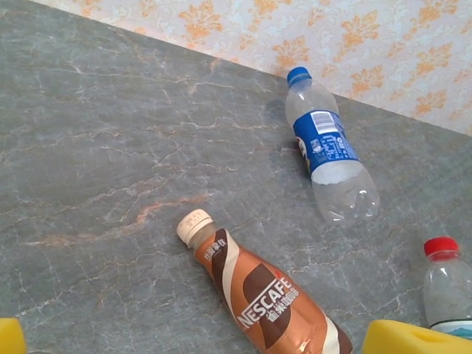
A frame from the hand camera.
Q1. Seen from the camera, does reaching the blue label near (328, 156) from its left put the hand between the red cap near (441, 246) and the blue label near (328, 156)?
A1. No

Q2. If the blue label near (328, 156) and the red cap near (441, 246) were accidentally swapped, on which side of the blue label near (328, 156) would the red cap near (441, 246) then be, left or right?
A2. Left

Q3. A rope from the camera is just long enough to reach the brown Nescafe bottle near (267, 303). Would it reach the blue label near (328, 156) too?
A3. No

